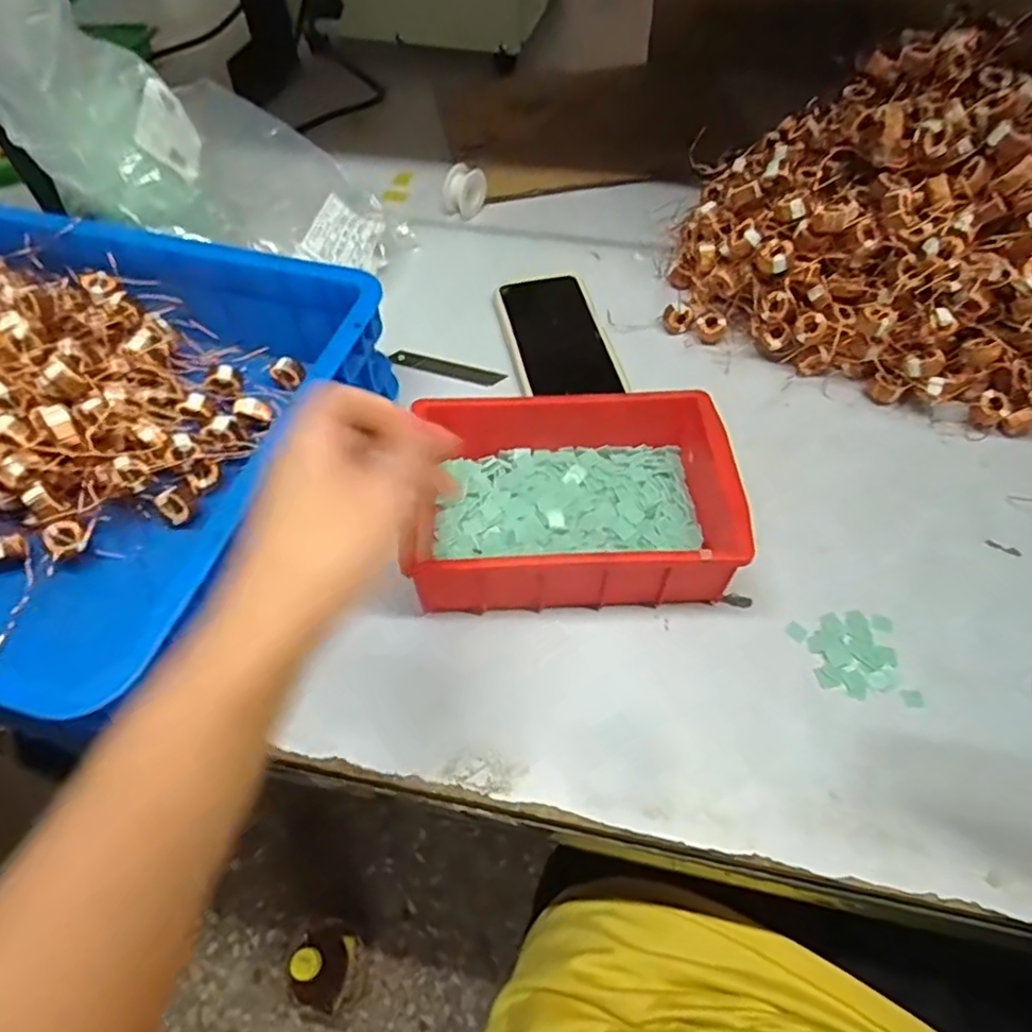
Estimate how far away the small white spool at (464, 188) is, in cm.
65.4
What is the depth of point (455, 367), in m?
0.544
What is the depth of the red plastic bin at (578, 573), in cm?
42.4
